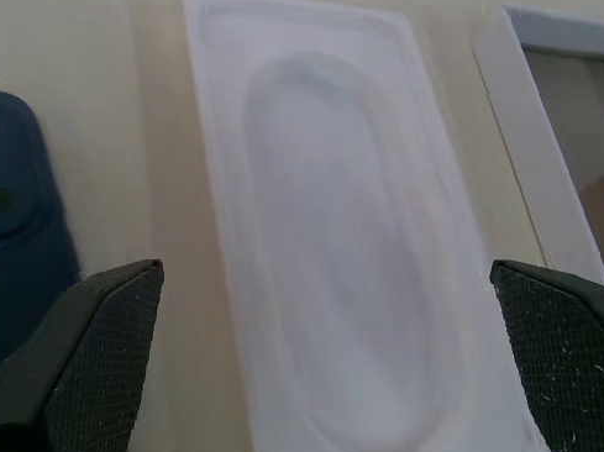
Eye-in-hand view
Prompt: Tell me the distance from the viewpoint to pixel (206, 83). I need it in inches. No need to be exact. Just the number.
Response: 6

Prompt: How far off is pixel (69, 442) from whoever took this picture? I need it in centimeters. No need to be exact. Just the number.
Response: 6

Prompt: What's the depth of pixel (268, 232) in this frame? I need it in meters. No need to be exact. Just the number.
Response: 0.15

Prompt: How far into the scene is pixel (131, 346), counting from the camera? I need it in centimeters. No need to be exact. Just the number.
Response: 8

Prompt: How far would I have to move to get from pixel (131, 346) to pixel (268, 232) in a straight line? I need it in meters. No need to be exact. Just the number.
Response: 0.07

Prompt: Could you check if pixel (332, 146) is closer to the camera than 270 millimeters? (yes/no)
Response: Yes

